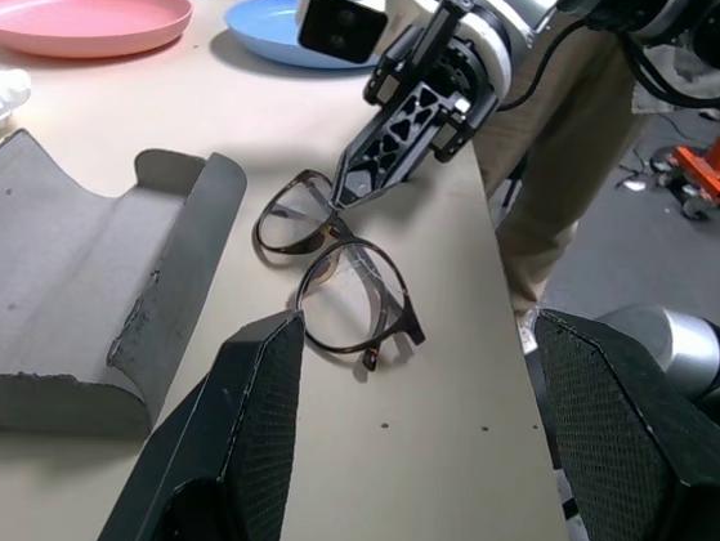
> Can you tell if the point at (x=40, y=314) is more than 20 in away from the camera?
No.
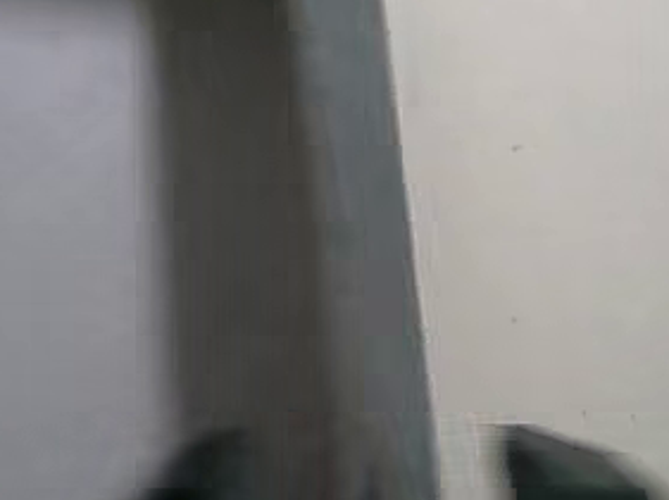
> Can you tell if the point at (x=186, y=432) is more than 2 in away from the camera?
Yes.
